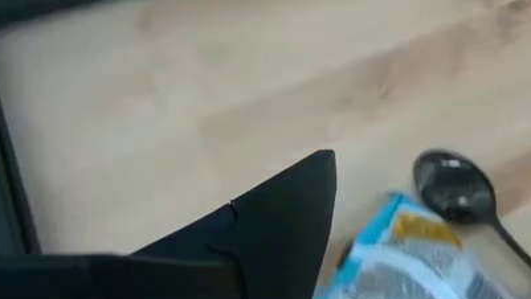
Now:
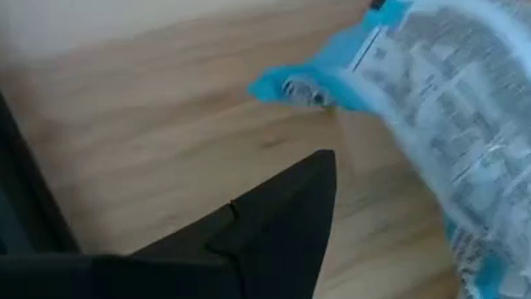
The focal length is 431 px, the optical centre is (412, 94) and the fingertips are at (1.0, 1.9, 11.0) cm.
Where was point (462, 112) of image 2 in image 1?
out of view
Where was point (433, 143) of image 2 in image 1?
out of view
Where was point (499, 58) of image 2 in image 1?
[416, 297]
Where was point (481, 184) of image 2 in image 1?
out of view
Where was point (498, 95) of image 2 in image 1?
out of view
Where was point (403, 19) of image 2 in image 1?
[356, 275]
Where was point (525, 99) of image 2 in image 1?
out of view
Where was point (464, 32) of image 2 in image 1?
[390, 281]
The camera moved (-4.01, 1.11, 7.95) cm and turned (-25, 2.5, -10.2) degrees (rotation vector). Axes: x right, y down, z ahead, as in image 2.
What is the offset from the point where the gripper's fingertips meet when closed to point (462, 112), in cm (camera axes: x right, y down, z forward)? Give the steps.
Match in image 1: out of view, so can't triangulate
Depth by eye: about 14.0 cm
Right of the camera = (x - centre x) * depth / focal length = (462 - 412) * 14.0 / 431 = 1.6 cm
Down from the camera = (y - centre y) * depth / focal length = (112 - 94) * 14.0 / 431 = 0.6 cm
From the fingertips = (right, down, depth) - fingertips = (1.6, 0.6, 14.0) - (1.0, 1.9, 11.0) = (0.6, -1.3, 3.0) cm
Between the fingers? no
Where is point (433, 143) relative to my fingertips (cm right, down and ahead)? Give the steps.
Match in image 1: out of view, so can't triangulate
Depth by eye: about 14.2 cm
Right of the camera = (x - centre x) * depth / focal length = (433 - 412) * 14.2 / 431 = 0.7 cm
Down from the camera = (y - centre y) * depth / focal length = (143 - 94) * 14.2 / 431 = 1.6 cm
From the fingertips = (right, down, depth) - fingertips = (0.7, 1.6, 14.2) - (1.0, 1.9, 11.0) = (-0.3, -0.3, 3.2) cm
Between the fingers? no
